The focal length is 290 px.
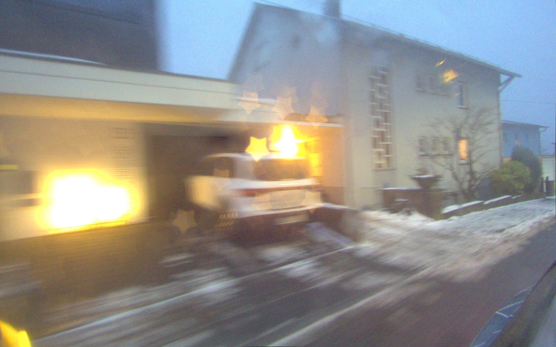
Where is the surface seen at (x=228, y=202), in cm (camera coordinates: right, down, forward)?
(-85, 58, 539)

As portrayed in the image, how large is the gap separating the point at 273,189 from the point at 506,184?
42.8 ft

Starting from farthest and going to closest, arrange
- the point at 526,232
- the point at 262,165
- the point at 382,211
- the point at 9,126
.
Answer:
the point at 382,211, the point at 526,232, the point at 9,126, the point at 262,165

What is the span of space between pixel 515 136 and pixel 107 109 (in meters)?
35.5

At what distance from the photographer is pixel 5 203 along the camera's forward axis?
18.3 feet

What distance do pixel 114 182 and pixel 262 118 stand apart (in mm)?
3913

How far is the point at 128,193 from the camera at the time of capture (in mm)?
6645

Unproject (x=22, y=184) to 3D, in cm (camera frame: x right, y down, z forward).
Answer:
(-500, 28, 571)

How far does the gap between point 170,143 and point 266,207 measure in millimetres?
5545

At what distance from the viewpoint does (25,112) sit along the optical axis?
18.1 feet

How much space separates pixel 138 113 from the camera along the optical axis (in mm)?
6131

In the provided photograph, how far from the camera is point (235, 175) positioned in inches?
215

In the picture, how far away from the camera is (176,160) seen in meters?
9.43

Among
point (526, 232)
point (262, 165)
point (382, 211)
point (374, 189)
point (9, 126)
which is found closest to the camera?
point (262, 165)

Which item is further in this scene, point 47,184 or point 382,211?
point 382,211

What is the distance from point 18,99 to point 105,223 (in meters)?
2.95

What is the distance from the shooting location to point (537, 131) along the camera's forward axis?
3052 centimetres

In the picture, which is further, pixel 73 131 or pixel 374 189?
pixel 374 189

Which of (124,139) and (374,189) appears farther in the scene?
(374,189)

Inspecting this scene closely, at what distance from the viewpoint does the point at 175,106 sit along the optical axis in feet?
18.2

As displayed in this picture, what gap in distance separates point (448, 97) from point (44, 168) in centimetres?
1552

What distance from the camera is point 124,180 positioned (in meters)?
6.64

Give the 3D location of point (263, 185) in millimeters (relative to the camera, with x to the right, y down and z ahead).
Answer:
(-194, 257, 5041)
